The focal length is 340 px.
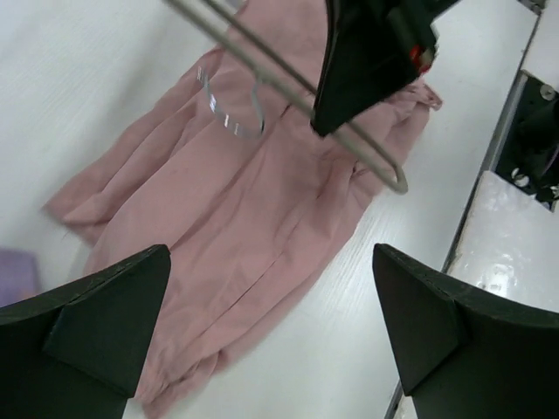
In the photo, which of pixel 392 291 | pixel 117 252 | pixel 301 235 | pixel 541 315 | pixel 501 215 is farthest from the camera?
pixel 501 215

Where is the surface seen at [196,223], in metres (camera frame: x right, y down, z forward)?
(-0.089, 0.010, 0.357)

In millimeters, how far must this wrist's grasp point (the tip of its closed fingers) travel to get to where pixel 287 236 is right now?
220

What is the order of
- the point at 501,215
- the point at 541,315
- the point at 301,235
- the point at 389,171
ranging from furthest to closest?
the point at 501,215
the point at 389,171
the point at 301,235
the point at 541,315

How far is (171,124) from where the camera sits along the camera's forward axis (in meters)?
0.375

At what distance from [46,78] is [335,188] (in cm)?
35.6

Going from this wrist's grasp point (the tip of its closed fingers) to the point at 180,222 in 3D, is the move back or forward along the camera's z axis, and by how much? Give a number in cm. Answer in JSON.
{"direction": "forward", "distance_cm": 17.5}

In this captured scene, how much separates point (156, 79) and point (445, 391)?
44.0 centimetres

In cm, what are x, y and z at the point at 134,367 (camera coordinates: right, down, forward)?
(-5.1, 5.3, 11.7)

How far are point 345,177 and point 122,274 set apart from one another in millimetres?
324

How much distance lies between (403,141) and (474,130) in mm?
165

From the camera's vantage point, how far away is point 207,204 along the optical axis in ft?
1.109

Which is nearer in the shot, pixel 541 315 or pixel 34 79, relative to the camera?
pixel 541 315

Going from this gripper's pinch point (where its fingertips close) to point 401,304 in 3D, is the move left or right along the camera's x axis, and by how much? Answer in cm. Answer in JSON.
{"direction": "right", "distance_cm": 4.7}

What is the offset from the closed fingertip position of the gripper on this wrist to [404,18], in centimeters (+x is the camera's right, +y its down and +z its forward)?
(8.7, -14.5, 7.4)

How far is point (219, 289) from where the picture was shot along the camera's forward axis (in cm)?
33.2

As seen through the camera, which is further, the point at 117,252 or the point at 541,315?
the point at 117,252

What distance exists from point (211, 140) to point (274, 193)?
94mm

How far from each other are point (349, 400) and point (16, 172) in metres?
0.456

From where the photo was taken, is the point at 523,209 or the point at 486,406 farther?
the point at 523,209

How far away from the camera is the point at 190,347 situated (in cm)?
31.5

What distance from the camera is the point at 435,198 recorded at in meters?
0.481

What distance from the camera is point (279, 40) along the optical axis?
1.384ft

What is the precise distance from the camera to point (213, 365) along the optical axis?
1.111 ft

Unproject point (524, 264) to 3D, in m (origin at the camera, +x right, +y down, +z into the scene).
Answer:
(0.353, 0.072, 0.492)

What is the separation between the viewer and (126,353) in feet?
0.361

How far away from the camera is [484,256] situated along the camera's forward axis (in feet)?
1.575
